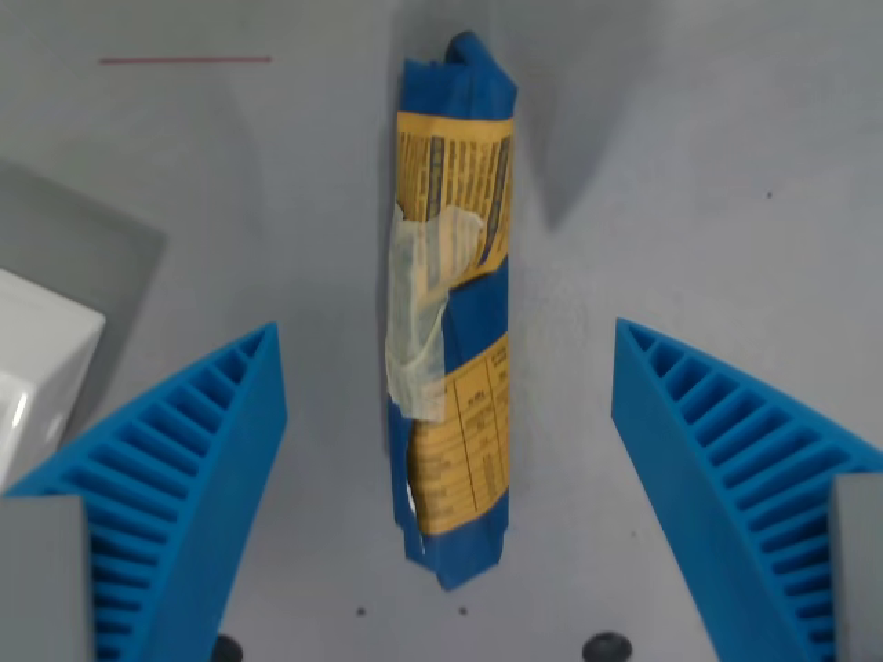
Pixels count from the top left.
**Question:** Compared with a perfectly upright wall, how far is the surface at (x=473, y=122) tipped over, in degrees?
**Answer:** 82 deg.

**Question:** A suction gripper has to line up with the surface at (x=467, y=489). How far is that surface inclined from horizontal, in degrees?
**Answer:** 34 deg.

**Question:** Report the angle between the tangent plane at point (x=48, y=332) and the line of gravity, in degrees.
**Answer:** 2 deg.

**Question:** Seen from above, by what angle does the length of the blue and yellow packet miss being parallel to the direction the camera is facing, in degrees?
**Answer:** 2 deg.

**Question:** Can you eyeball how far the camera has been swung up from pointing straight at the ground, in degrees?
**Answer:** 23 deg.

